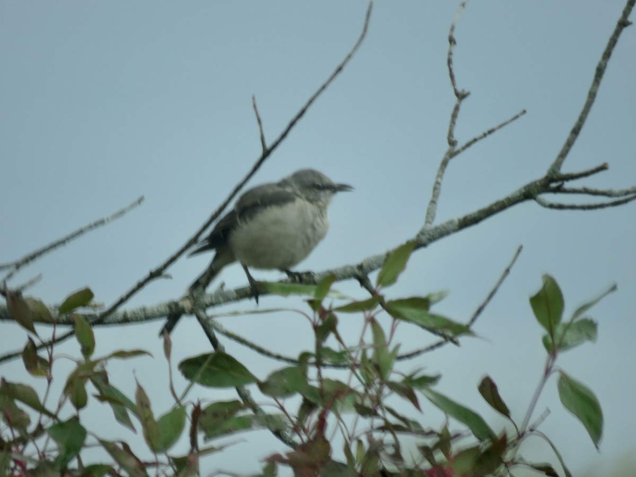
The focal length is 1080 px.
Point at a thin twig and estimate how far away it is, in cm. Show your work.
Location: (239, 388)
Opposite edges: (196, 305), (291, 447)
Size in pixels = √((291 - 196)² + (447 - 305)²) = 171 px
Real size ≈ 16.4 cm
Depth = focal length × real size / size in pixels = 1080 × 16.4 / 171 = 103.6 cm
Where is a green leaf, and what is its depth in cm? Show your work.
Location: (424, 316)
Opposite edges: (387, 301), (471, 334)
Size in pixels = √((471 - 387)² + (334 - 301)²) = 90 px
Real size ≈ 6.2 cm
Depth = focal length × real size / size in pixels = 1080 × 6.2 / 90 = 74.4 cm
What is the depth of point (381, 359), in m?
0.741
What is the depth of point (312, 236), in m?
1.495
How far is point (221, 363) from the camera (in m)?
0.754
